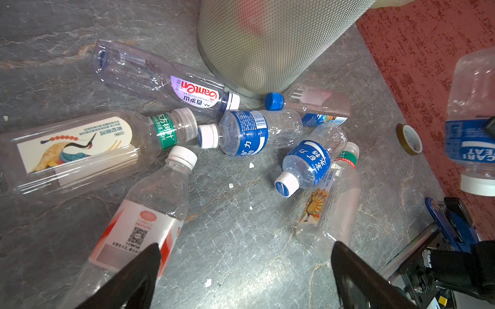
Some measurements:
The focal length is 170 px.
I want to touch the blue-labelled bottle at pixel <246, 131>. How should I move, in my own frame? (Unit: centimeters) 0.4 centimetres to the right, 0.9 centimetres up, 15.6 centimetres forward.
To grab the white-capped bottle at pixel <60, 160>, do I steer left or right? Left.
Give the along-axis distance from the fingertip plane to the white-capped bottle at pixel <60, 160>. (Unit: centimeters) 7.0 centimetres.
